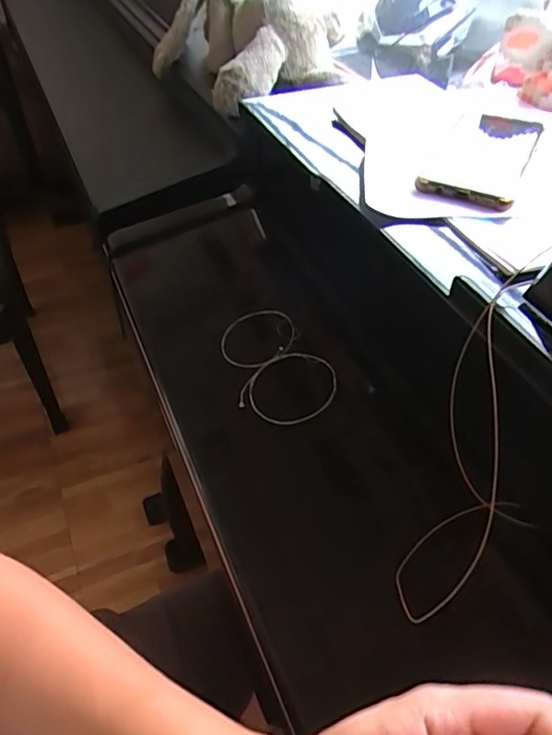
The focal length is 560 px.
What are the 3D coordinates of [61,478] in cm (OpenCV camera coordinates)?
(-51.6, 26.7, 134.6)

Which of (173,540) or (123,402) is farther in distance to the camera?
(123,402)

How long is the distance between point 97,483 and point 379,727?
3.932ft

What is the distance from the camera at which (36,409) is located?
4.644ft

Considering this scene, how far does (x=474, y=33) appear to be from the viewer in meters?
1.894

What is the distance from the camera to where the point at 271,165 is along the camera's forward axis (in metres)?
0.662

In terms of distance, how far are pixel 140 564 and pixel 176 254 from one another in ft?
2.653

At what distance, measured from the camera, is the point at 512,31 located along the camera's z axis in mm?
581

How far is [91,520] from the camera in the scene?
129.3cm

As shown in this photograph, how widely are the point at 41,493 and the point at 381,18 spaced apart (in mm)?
1813

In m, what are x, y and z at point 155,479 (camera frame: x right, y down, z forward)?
(-0.272, 0.252, 1.263)

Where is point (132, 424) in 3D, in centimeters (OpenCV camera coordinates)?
(-36.7, 14.5, 143.2)

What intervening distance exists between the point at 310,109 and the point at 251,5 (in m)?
0.270

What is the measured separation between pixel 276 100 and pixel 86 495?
1.025m

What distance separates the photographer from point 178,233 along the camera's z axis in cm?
63.7

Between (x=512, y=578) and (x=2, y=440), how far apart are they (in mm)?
1295

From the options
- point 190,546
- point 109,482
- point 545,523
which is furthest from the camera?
point 109,482

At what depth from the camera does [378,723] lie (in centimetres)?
19.3

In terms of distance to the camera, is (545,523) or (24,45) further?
(24,45)

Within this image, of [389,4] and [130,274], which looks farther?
[389,4]

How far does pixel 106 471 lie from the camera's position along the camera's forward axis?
1.302 m

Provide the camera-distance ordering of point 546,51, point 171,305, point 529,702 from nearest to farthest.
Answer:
1. point 529,702
2. point 546,51
3. point 171,305

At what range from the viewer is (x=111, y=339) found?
157.7 cm
